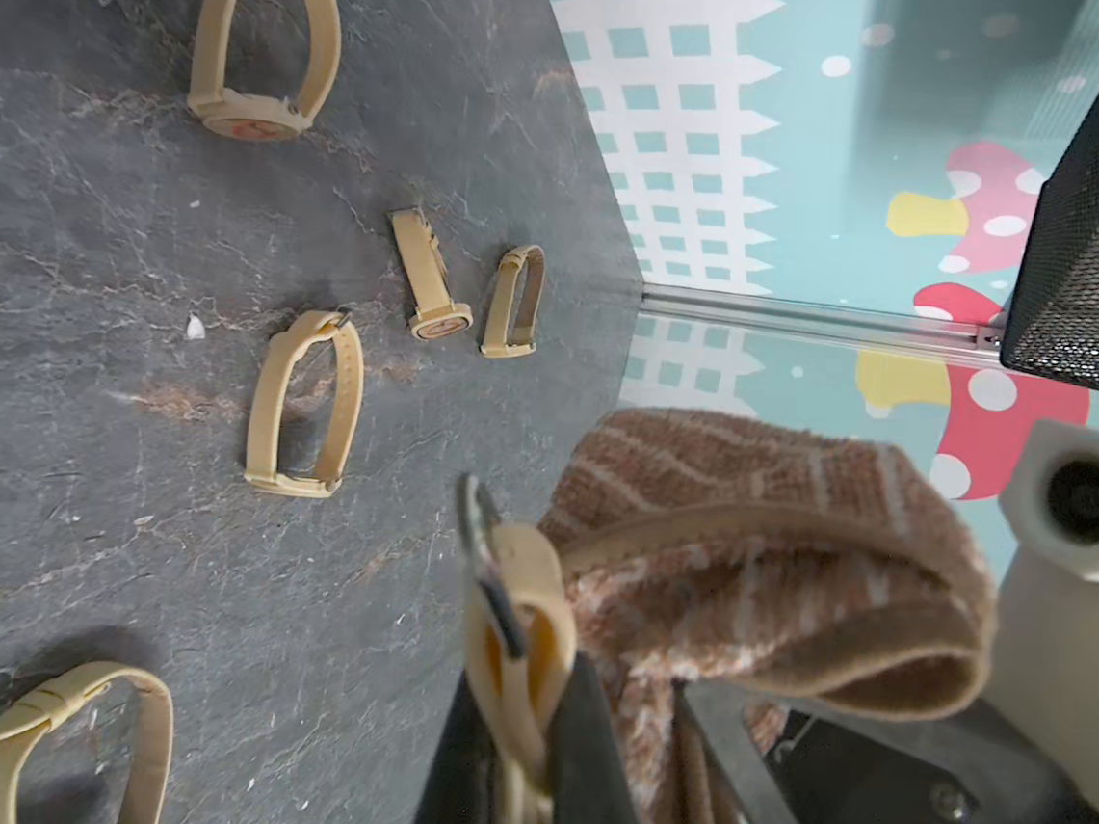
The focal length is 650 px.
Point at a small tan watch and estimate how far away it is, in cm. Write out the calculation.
Pixel: (322, 324)
Edges: (285, 494), (329, 312)
Apparent size = sqrt((329 - 285)^2 + (494 - 312)^2) = 187 px
Physical size: about 7.9 cm
Depth = focal length * physical size / apparent size = 650 * 7.9 / 187 = 27.5 cm
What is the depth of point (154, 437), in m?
0.234
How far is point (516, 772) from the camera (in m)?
0.070
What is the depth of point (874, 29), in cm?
44.5
